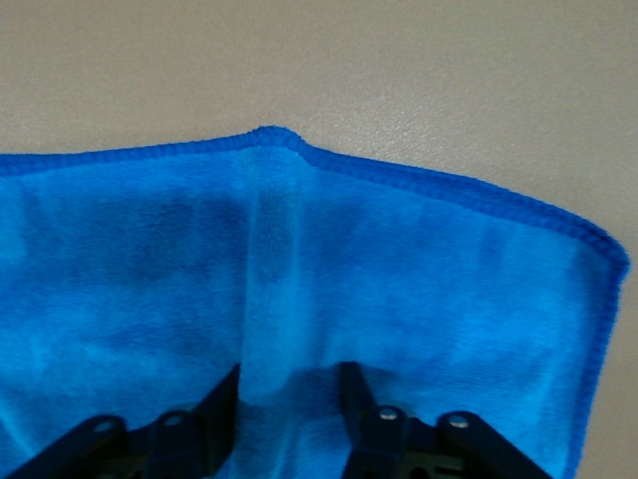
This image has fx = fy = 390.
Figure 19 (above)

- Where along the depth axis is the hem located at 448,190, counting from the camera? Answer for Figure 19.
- 14.0 centimetres
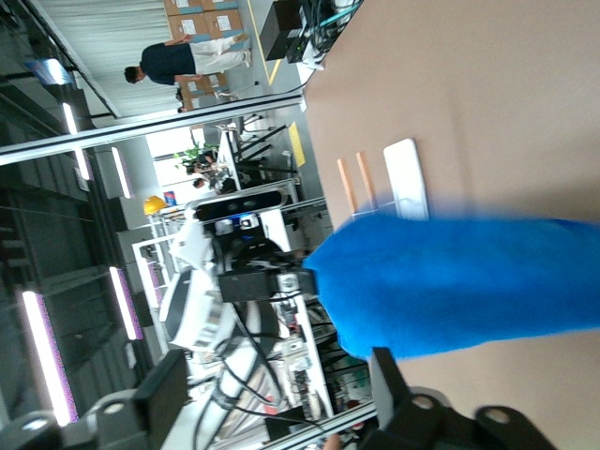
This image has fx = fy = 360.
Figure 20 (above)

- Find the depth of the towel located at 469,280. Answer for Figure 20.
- 27.3 centimetres
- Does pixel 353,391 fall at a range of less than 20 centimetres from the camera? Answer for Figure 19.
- Yep
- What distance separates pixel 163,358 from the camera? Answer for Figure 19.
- 14.4 centimetres
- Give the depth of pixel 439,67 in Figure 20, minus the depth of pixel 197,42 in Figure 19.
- 47.9 centimetres
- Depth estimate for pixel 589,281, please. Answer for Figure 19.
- 14.6 centimetres
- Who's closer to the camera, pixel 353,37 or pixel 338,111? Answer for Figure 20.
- Pixel 353,37
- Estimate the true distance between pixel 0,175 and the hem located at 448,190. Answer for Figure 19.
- 15.9 centimetres
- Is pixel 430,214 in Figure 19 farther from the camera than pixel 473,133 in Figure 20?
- Nope
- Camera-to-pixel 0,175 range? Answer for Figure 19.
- 13.4 centimetres
